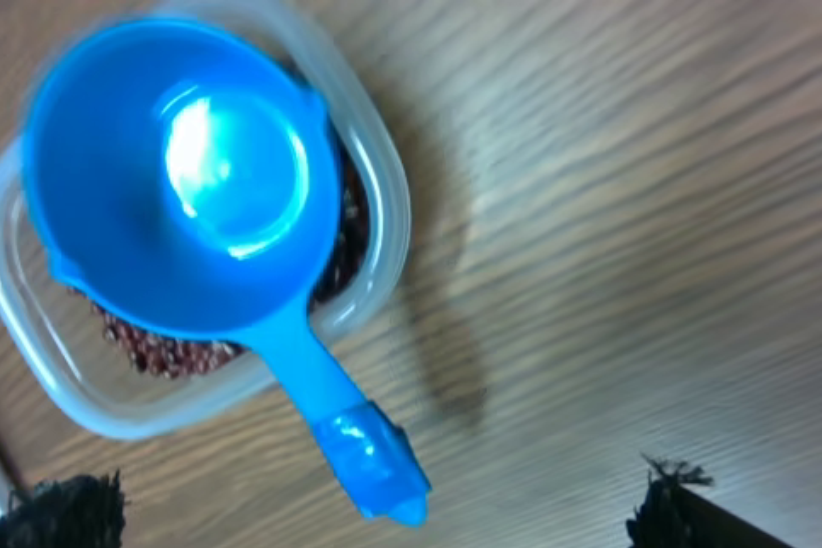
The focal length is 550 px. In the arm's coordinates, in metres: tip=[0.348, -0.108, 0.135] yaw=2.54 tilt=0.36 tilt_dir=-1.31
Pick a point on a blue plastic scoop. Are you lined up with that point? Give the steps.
Blue plastic scoop: at (181, 155)
Where the gripper would land: (479, 323)
Gap right in the image ≈ -0.084 m
Gap up in the image ≈ 0.065 m
Image right, in the arm's axes = (cos(yaw), sin(yaw)) = (cos(2.54), sin(2.54)) = (-0.824, 0.566)
Image up, in the arm's axes = (-sin(yaw), cos(yaw)) = (-0.566, -0.824)
Move = gap right · image right + gap up · image up = -0.084 · (-0.824, 0.566) + 0.065 · (-0.566, -0.824) = (0.032, -0.101) m
Goal = tip + move = (0.348, -0.108) + (0.032, -0.101) = (0.380, -0.209) m
Distance to move = √(0.032² + (-0.101)²) = 0.106 m
Lined up (within 0.02 m)? 0.106 ≥ 0.02, so no
